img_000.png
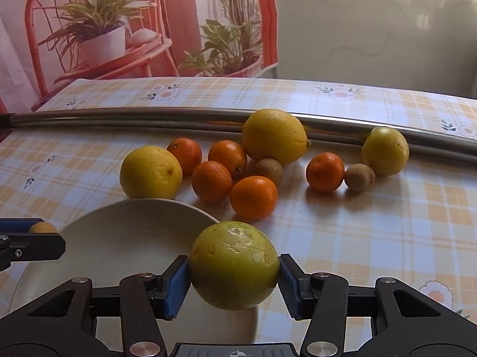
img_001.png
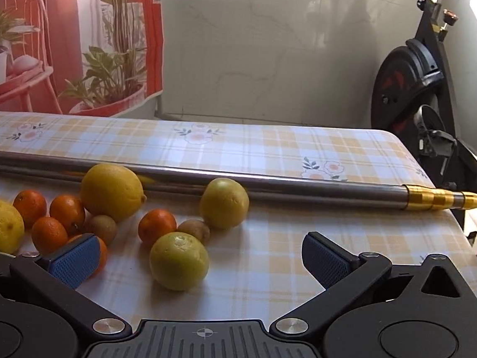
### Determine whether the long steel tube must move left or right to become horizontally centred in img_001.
right

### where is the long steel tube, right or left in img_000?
right

